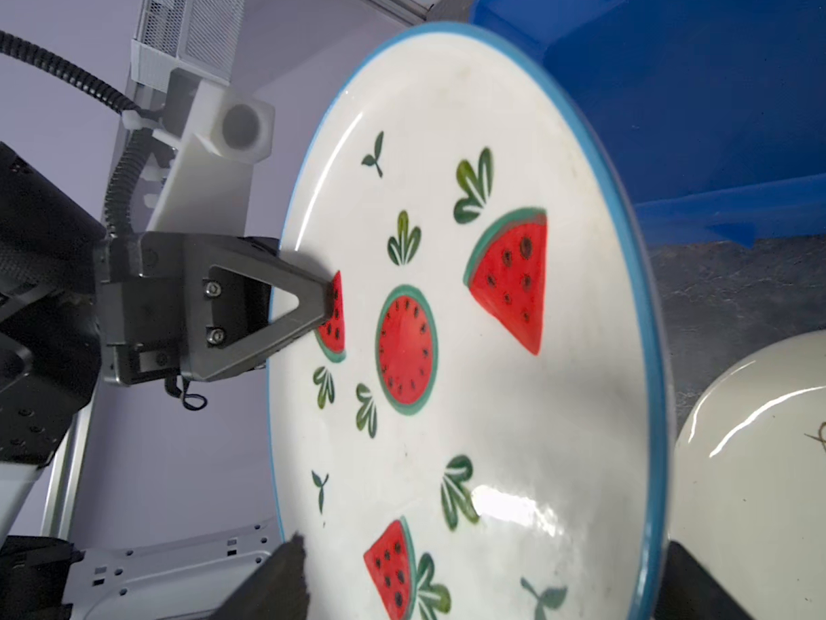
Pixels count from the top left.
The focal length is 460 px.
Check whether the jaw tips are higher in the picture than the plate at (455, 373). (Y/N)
N.
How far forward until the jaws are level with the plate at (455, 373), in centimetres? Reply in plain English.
To be level with the plate at (455, 373), the gripper must still advance 5.1 cm.
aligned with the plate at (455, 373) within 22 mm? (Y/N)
Y
